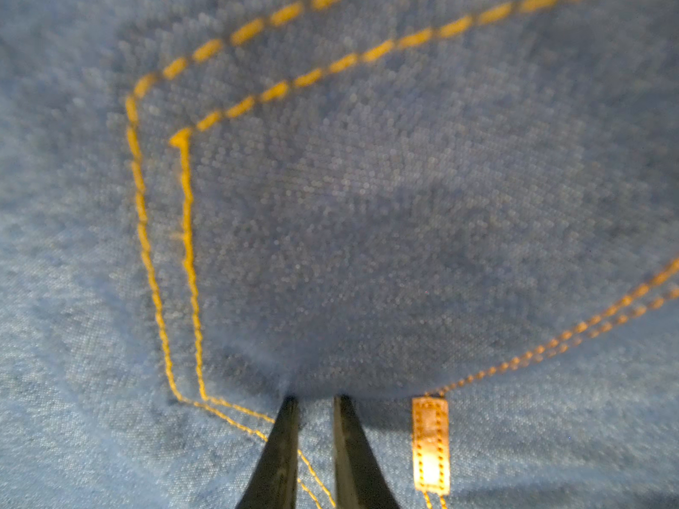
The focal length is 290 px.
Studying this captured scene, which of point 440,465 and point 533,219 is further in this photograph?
point 440,465

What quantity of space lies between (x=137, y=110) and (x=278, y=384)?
0.074 meters

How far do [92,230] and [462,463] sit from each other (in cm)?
12.7

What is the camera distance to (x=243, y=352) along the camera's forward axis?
0.081 metres

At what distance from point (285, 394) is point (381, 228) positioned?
0.187ft

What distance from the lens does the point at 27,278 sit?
7.0cm

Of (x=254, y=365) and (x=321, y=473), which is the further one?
(x=321, y=473)

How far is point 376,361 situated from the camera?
8.2 centimetres

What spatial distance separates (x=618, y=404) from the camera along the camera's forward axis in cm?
8.6

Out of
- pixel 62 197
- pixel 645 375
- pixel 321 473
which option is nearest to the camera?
pixel 62 197

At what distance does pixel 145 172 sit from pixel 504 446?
0.124 metres

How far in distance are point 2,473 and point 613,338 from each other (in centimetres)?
22.0

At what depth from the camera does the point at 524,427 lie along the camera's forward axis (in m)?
0.092

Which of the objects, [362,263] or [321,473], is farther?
[321,473]

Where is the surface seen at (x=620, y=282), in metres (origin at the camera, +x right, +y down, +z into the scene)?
(0.064, 0.006, 0.071)

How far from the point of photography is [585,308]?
0.074 metres

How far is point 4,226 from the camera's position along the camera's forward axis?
64mm

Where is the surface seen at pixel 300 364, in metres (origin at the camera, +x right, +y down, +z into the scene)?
(-0.012, 0.029, 0.083)

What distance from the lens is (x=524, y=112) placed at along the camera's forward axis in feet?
0.183

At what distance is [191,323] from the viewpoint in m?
0.076

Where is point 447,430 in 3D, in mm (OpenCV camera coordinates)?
(33, 52, 94)

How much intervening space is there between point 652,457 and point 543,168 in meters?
0.095

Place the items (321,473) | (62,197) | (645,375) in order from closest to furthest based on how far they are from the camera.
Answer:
(62,197), (645,375), (321,473)
